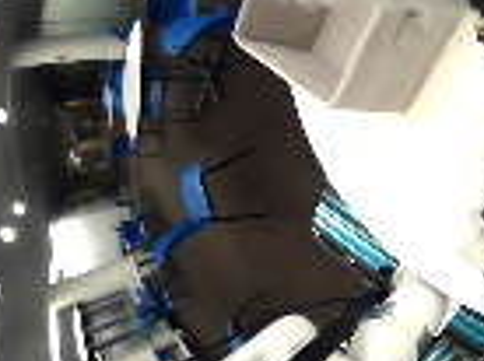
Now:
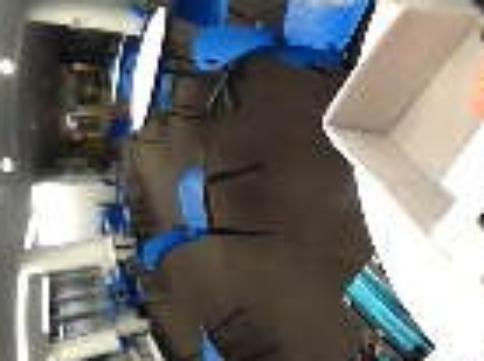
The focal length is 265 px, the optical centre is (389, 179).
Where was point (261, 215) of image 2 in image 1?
[261, 198]
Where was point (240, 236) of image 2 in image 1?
[243, 221]
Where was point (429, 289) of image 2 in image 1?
[370, 189]
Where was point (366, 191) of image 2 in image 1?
[304, 110]
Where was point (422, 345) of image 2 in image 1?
[387, 263]
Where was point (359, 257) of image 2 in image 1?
hidden
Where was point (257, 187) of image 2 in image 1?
[254, 171]
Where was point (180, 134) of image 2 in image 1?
[174, 137]
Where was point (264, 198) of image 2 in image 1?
[262, 180]
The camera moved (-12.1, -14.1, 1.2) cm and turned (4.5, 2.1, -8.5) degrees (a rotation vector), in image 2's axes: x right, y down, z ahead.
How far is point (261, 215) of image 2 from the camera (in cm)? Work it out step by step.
Match in image 1: (261, 198)
Lens distortion: too large to triangulate
Depth by eye ≈ 199.2 cm
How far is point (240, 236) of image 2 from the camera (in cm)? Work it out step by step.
Match in image 1: (243, 221)
Lens distortion: too large to triangulate
Depth by eye ≈ 214.1 cm
